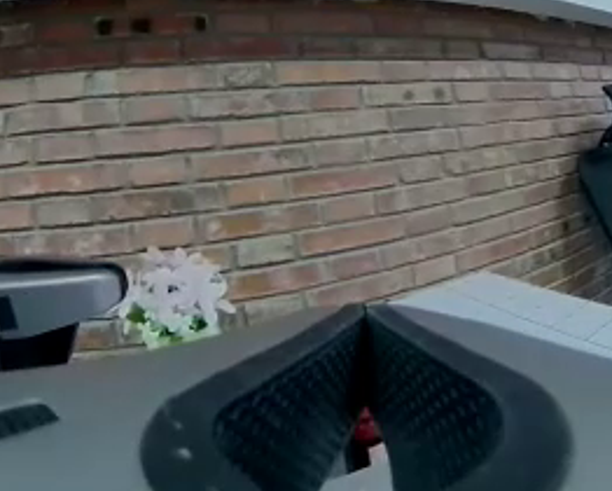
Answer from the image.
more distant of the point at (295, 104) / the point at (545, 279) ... the point at (545, 279)
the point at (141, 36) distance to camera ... 599 mm
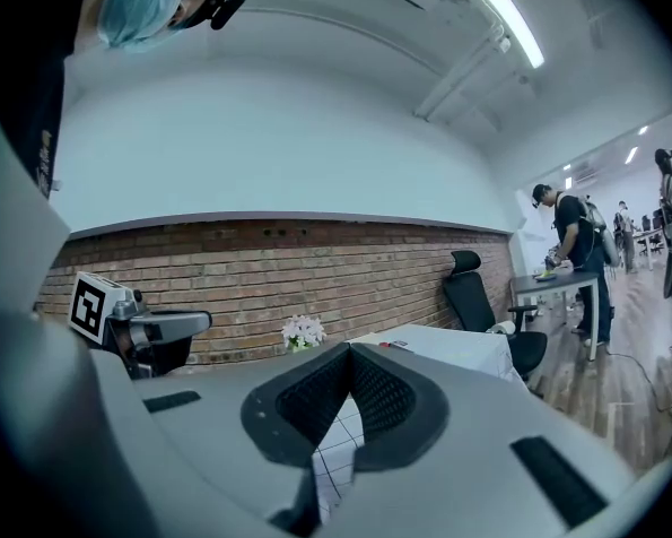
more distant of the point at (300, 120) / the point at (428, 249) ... the point at (428, 249)
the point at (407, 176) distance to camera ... 1086 mm
